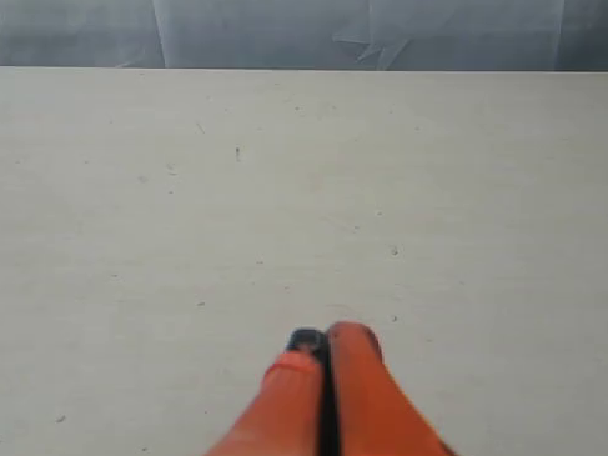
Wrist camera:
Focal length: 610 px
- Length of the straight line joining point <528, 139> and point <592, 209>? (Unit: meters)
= 0.111
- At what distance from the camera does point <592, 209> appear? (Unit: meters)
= 0.455
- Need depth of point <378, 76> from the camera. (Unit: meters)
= 0.658
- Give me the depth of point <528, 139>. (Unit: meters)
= 0.543
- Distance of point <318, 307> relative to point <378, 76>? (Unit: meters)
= 0.357
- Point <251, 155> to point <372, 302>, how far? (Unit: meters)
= 0.202
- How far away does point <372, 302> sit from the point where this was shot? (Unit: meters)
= 0.383
